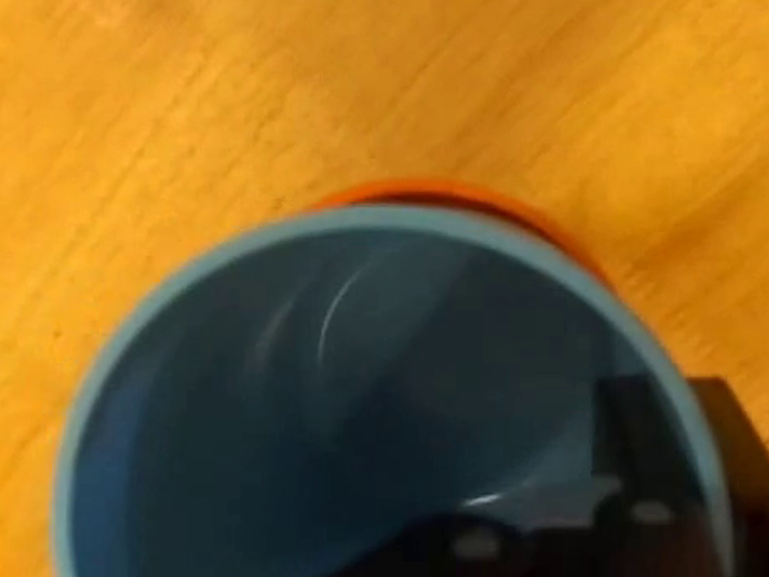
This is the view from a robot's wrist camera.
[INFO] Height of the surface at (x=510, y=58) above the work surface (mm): 0
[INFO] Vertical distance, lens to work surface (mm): 271
